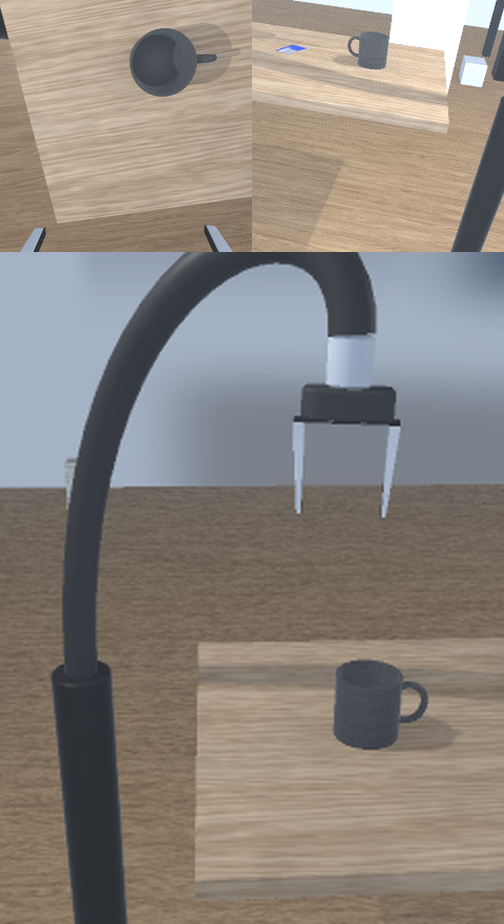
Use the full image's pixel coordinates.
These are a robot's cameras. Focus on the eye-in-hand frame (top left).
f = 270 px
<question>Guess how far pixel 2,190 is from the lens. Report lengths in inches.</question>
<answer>Approximately 51.1 inches.</answer>
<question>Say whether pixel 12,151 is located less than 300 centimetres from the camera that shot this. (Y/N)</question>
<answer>Y.</answer>
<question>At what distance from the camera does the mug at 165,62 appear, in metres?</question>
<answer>Approximately 0.440 metres.</answer>
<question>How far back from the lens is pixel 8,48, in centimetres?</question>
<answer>Approximately 112.5 centimetres.</answer>
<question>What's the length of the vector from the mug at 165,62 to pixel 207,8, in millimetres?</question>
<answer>Approximately 101 millimetres.</answer>
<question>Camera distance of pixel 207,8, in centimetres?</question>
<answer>Approximately 42.3 centimetres.</answer>
